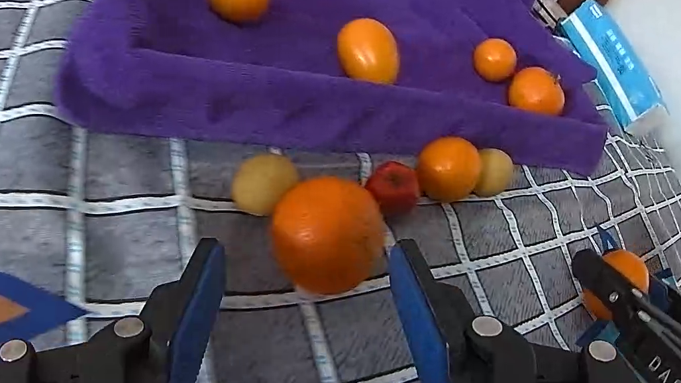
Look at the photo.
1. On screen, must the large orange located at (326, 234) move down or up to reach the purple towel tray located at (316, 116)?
Up
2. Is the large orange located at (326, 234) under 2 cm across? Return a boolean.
False
